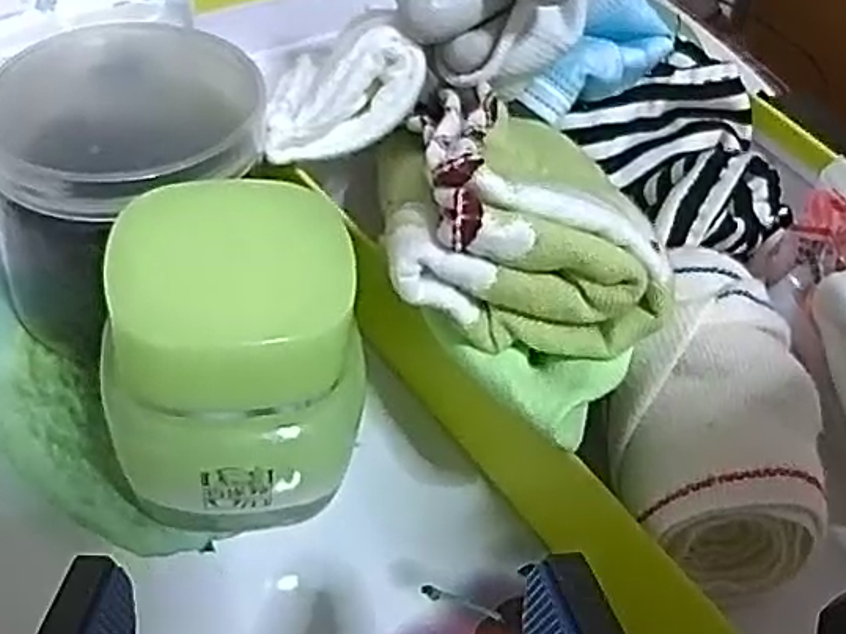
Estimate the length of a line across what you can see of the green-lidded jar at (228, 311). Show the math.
True size ≈ 7.0 cm
Edge pixels: (221, 182), (241, 527)
Size in the image = √((241 − 221)² + (527 − 182)²) = 346 px
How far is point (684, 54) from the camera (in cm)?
28.5
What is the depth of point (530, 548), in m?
0.209
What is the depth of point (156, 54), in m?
0.230
